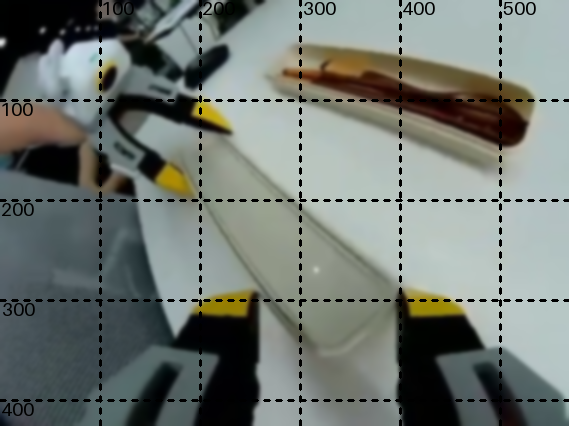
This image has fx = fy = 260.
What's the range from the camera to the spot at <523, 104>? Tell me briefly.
It's roughly 0.093 m from the lens.
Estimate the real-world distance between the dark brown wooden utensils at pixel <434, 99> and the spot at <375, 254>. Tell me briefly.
roughly 0.106 m
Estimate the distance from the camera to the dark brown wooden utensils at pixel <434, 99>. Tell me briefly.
I'd estimate 0.138 m.
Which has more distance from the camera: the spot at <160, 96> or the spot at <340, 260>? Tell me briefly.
The farther one is the spot at <160, 96>.
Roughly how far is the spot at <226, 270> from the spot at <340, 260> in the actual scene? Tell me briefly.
~0.094 m
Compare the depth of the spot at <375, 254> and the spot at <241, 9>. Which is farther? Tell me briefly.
the spot at <241, 9>
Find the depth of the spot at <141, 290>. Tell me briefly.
It's 0.265 m away.
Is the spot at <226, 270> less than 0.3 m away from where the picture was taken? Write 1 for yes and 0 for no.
1
